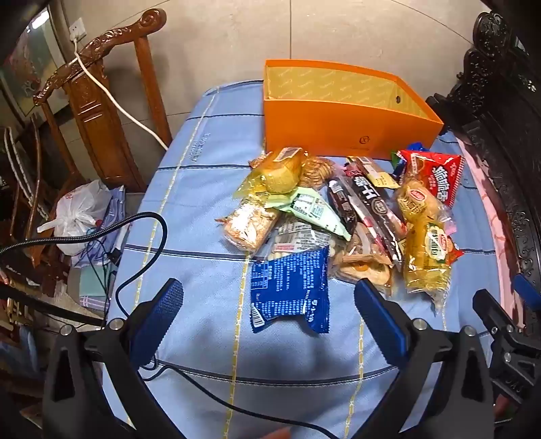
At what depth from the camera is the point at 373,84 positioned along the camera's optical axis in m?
0.385

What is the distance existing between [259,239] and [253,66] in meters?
0.476

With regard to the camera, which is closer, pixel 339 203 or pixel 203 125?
pixel 339 203

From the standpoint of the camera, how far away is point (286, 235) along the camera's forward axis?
10.24 inches

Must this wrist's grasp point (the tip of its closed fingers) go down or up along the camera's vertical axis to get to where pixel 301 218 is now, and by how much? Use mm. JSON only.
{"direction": "up", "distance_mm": 40}

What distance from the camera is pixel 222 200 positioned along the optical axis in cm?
32.0

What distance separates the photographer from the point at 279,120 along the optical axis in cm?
28.9

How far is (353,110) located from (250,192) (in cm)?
20.1

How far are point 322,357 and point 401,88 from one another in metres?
0.573

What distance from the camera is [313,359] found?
0.209 m

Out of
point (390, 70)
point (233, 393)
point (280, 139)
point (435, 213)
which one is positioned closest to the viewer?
point (233, 393)

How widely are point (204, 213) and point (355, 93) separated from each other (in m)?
0.459

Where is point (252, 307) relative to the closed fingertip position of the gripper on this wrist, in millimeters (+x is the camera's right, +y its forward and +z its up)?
(-17, 87, -59)

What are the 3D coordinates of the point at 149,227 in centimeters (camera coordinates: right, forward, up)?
(-19.5, 30.3, -0.7)

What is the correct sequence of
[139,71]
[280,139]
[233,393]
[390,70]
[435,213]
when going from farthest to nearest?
[139,71], [390,70], [280,139], [435,213], [233,393]

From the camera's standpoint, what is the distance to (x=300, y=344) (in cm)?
22.0

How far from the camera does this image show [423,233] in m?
0.195

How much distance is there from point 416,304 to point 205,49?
706mm

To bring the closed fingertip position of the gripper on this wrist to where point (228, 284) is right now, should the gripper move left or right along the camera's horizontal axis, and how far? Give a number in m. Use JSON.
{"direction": "left", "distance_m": 0.051}

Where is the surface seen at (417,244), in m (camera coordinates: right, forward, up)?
(0.176, 0.197, -0.025)

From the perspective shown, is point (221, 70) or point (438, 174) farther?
point (221, 70)

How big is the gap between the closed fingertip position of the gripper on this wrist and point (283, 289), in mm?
88

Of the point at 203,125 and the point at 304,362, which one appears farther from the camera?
the point at 203,125

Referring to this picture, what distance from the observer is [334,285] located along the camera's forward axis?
25.3cm

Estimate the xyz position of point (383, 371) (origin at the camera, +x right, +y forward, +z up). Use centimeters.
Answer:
(15.1, 18.8, -19.5)

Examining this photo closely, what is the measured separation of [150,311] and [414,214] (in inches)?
12.08

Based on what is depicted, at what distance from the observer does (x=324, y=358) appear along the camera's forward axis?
0.685 feet
